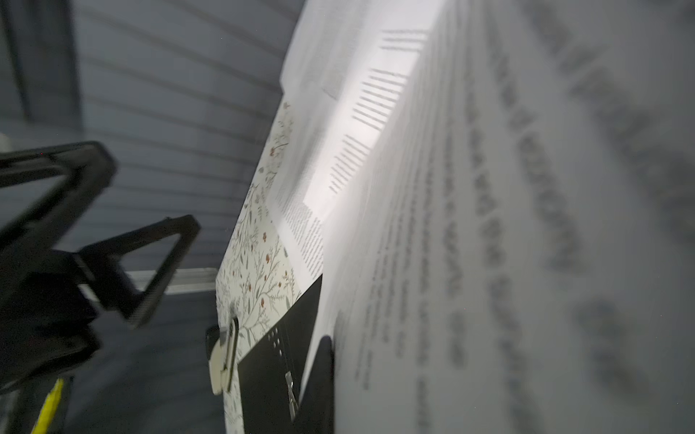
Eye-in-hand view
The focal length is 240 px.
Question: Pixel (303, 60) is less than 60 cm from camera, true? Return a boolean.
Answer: True

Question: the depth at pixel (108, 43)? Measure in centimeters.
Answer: ~33.4 cm

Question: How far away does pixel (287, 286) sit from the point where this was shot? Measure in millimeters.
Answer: ~358 mm

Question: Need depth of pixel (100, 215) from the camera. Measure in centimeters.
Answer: ~51.3 cm

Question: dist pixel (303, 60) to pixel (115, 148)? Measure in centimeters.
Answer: ~36.3 cm

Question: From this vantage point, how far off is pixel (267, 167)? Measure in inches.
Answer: ~18.1 in

